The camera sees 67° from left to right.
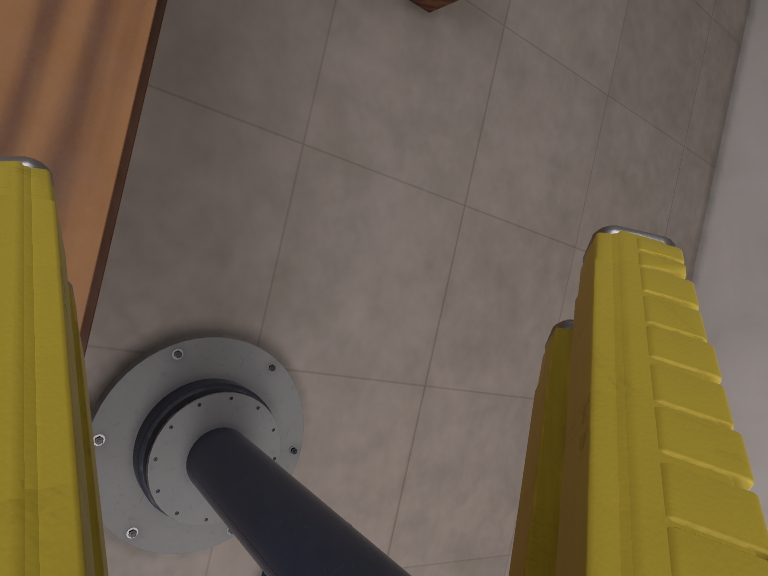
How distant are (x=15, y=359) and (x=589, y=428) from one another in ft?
0.265

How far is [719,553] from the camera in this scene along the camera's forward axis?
7.0 cm

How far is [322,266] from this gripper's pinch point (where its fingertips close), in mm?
1476

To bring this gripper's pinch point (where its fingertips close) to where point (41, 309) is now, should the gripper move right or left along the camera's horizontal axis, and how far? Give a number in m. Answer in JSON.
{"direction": "left", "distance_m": 0.038}

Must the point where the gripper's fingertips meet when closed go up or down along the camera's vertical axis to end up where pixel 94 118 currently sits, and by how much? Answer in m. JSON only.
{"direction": "up", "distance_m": 0.163}

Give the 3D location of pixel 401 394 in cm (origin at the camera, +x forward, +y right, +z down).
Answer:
(182.6, 5.5, 33.4)

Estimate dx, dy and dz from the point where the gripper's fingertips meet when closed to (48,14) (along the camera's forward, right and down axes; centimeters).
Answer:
(40.1, -30.2, -25.2)

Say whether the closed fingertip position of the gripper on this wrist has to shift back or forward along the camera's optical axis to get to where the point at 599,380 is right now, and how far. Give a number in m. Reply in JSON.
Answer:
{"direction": "back", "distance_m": 0.051}

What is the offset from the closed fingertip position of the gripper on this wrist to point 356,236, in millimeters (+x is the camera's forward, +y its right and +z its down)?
(1519, -66, -142)

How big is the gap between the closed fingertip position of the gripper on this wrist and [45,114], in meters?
0.536

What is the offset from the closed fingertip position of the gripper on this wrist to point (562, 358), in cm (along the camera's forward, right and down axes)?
(0.0, 5.8, 2.2)

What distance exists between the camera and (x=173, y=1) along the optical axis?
1.316 meters

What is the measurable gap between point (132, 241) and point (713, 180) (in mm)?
2614

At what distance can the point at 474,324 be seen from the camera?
197.5cm

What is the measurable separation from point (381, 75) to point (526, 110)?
23.95 inches

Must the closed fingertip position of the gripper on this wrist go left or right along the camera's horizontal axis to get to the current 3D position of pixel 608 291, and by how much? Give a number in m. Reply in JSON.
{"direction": "right", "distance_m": 0.058}

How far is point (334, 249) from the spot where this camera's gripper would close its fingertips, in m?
1.491

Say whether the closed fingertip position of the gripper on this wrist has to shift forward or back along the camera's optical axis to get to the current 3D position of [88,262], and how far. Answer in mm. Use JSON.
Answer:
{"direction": "forward", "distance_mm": 444}

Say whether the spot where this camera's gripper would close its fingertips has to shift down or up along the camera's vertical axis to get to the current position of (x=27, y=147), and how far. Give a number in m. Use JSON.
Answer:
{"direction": "up", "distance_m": 0.128}

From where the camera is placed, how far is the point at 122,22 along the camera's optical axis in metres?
0.583
